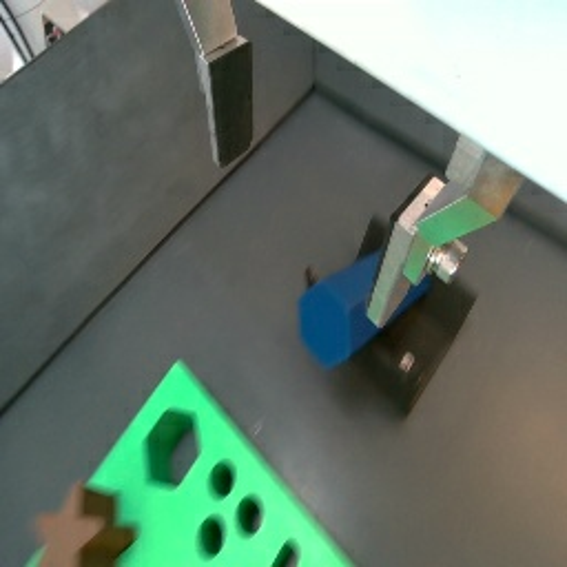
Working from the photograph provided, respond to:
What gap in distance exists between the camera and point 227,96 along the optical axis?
0.458 ft

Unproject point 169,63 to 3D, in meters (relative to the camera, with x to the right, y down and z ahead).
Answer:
(-0.139, -0.217, 0.446)

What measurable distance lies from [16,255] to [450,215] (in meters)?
0.46

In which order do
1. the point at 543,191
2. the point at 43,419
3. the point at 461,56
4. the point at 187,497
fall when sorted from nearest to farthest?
1. the point at 461,56
2. the point at 187,497
3. the point at 543,191
4. the point at 43,419

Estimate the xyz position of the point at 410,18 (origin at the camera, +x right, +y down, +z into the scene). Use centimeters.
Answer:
(2.8, -4.2, 7.2)

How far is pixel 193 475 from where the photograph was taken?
0.29 meters

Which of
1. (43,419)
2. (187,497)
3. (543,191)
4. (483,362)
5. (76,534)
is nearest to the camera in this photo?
(76,534)

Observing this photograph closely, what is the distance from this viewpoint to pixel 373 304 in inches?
4.91

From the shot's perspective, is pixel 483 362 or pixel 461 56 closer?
pixel 461 56

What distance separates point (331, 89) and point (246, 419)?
1.241 ft

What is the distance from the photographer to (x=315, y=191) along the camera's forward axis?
1.490 ft

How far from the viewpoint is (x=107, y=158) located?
0.43 m

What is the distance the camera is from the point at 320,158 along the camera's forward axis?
478mm

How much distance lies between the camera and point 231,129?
14.7cm

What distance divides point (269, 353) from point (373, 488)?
0.14 meters

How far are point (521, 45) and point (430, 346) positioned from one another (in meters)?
0.31

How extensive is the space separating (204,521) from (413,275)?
239mm

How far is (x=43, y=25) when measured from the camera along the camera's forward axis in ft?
1.66

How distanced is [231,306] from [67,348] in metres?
0.21

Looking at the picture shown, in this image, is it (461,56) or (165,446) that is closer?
(461,56)

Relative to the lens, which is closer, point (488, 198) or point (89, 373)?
point (488, 198)

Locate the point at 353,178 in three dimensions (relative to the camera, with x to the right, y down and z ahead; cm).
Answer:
(10.0, -10.6, 45.3)

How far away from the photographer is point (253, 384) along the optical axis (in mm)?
363
